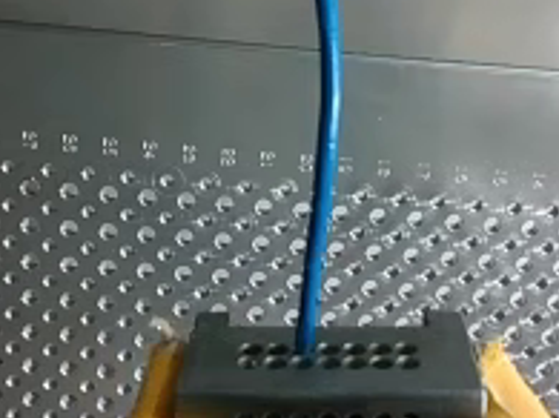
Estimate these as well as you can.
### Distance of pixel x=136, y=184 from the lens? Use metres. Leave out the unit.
0.447

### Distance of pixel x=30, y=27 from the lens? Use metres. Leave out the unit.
0.429

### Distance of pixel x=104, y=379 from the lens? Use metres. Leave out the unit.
0.476

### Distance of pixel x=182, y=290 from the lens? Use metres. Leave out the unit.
0.461

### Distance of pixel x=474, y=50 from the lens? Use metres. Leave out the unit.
0.424

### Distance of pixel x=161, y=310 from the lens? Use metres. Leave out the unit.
0.464

